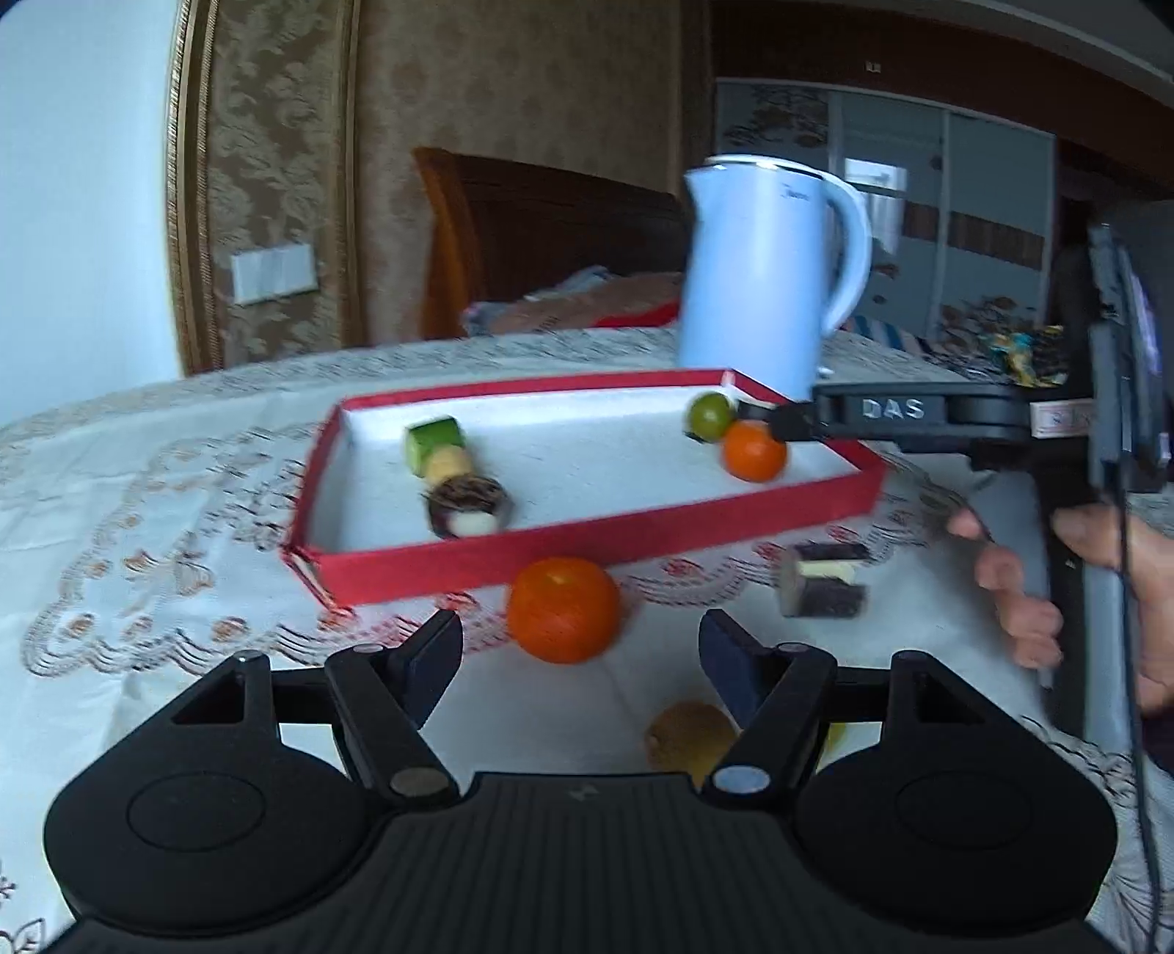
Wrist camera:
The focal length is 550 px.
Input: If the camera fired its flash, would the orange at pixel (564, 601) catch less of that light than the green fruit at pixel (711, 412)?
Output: No.
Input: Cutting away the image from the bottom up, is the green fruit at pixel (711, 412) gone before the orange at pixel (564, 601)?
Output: No.
